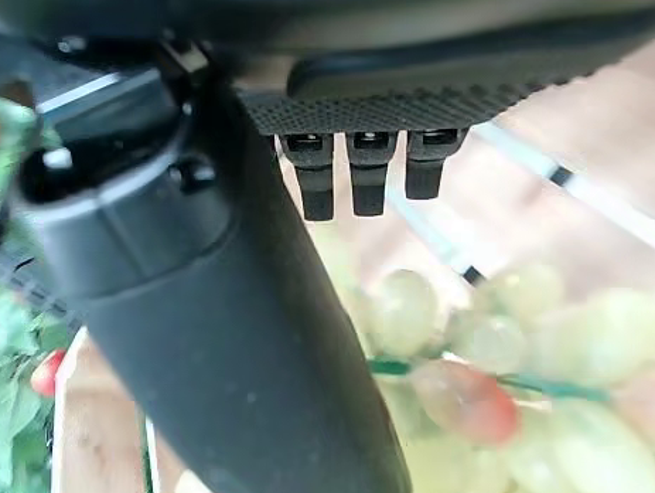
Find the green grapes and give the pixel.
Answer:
(528, 456)

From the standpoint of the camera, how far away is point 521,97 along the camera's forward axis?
6.8cm

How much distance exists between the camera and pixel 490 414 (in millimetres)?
114

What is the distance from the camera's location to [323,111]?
80mm

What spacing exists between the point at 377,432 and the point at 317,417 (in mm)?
18

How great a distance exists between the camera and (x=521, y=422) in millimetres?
113

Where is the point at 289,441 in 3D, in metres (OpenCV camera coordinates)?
(-0.006, 0.031, 0.068)

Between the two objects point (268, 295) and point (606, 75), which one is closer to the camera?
point (268, 295)

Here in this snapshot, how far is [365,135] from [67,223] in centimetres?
8.3

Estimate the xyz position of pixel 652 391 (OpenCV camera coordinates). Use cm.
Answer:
(7.5, 3.4, 10.0)

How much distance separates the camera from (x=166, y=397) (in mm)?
60

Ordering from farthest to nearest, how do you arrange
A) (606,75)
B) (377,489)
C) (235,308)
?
(606,75), (377,489), (235,308)

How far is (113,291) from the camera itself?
0.177 ft

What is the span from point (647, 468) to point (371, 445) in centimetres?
7.1

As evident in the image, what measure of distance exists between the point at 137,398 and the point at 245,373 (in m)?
0.02

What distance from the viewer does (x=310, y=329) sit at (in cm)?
6.5

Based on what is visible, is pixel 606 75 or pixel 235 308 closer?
pixel 235 308

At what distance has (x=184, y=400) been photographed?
6.1 cm
